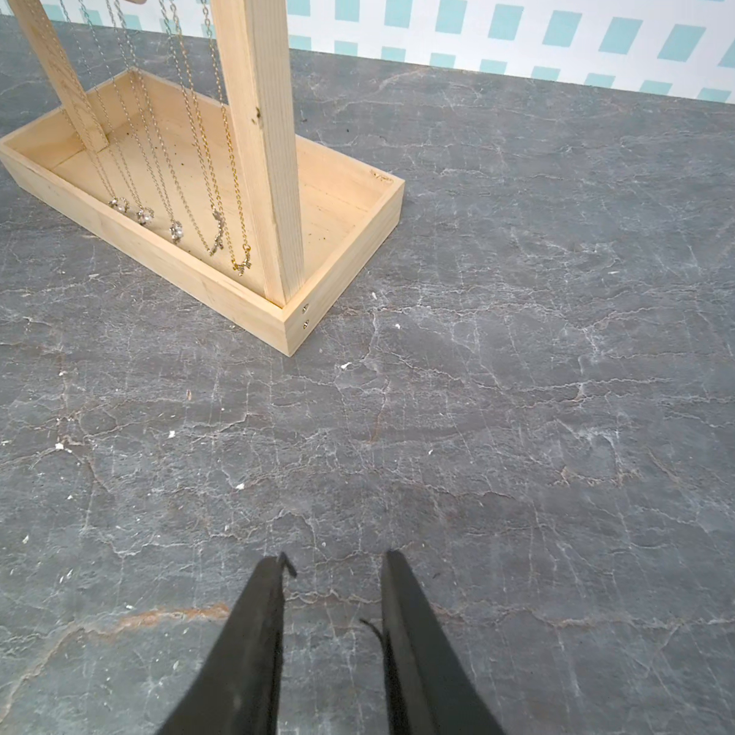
Question: The gripper should point straight at the pale wooden jewelry display stand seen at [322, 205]. How far must it move in each in-plane direction, in centimetres? Digits only. Use signs: + is left and down.
Answer: (1.1, -3.8)

Question: The gripper should point straight at the post seen at [269, 85]. How far must it move in each in-plane direction, in centimetres? Digits only. Use signs: + is left and down.
Answer: (2.7, -10.5)

Question: how far forward must the claw go to be level with the post seen at [269, 85]
Report lengths in centimetres. Digits only.
Answer: 13.1

Question: find the forward offset of the pale wooden jewelry display stand from the fingertips along the approach axis
Report lengths in centimetres. Digits only.
Answer: 30.9

